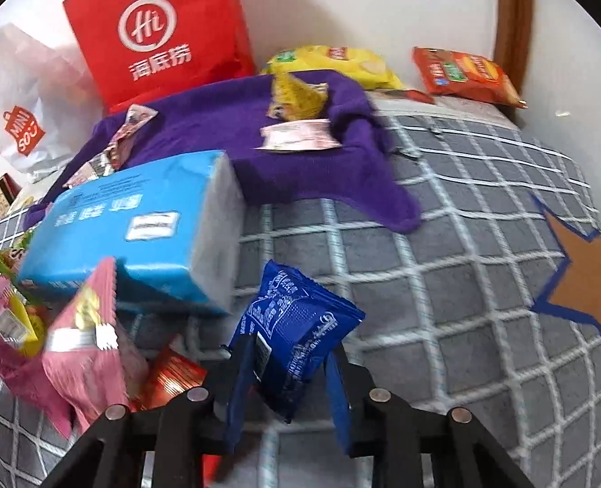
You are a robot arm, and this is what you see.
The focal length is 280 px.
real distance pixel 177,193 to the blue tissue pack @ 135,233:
3 cm.
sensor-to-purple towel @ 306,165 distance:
17 cm.
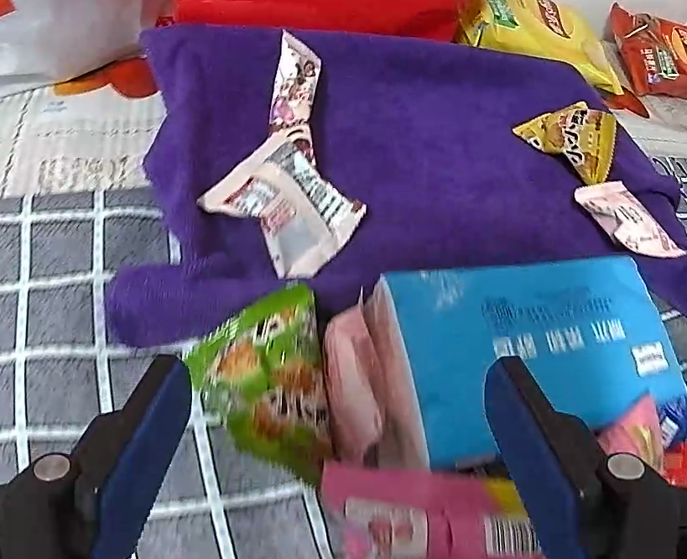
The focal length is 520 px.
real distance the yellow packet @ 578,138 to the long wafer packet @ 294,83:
20 cm.
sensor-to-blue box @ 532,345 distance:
21 cm.
